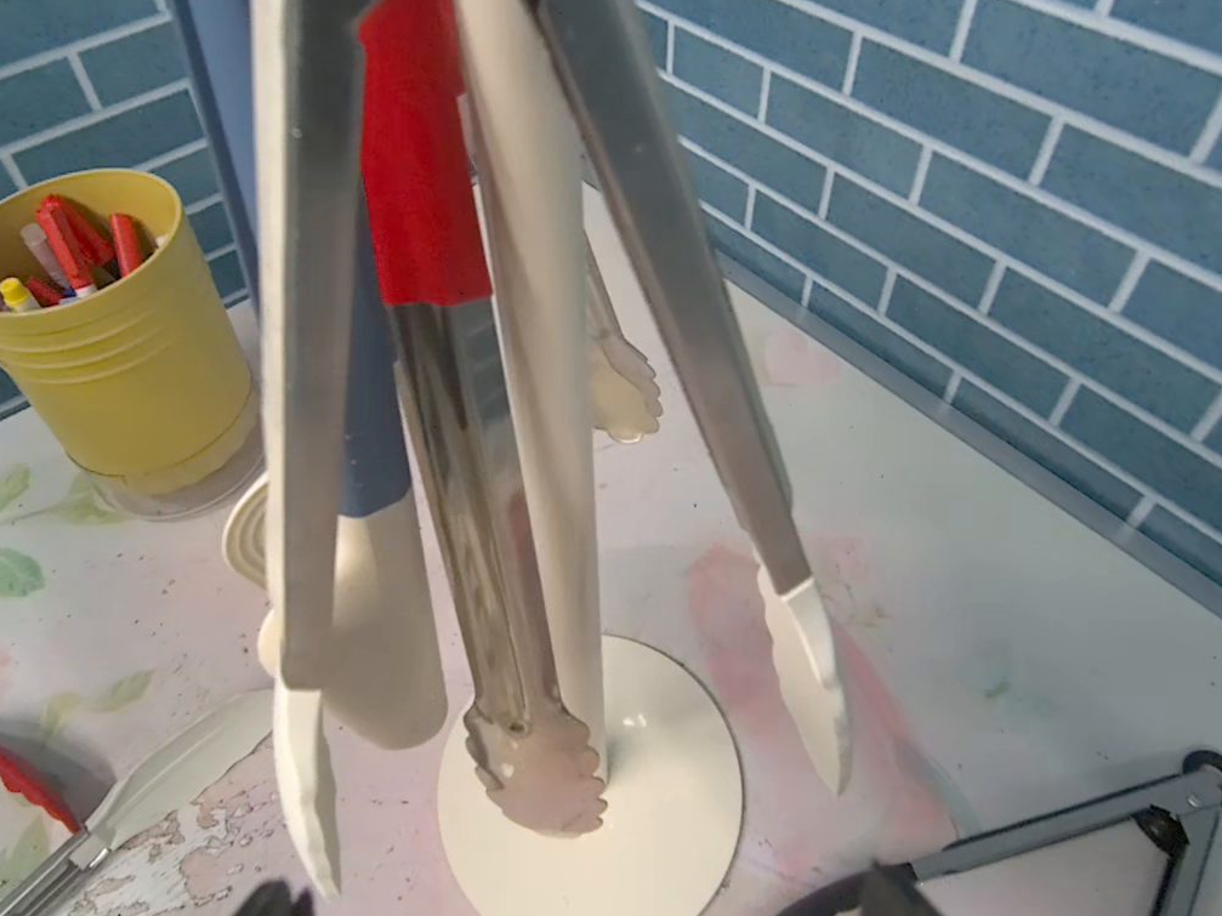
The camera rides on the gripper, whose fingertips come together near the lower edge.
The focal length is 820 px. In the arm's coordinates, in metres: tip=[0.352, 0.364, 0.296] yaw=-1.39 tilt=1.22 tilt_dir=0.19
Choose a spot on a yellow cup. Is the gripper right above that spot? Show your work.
Yellow cup: at (128, 365)
Spot straight below the gripper: below the picture
Offset right in the picture ≈ -0.225 m
Offset up in the picture ≈ 0.280 m
Picture right, in the arm's axes = (cos(yaw), sin(yaw)) = (cos(-1.39), sin(-1.39)) = (0.180, -0.984)
Picture up, in the arm's axes = (-sin(yaw), cos(yaw)) = (0.984, 0.180)
Move = offset right × picture right + offset up × picture up = -0.225 × (0.180, -0.984) + 0.280 × (0.984, 0.180) = (0.235, 0.272) m
New position = tip + move = (0.352, 0.364) + (0.235, 0.272) = (0.587, 0.636) m
Distance to move = √(0.235² + 0.272²) = 0.359 m
Lined up (within 0.02 m)? 0.359 ≥ 0.02, so no
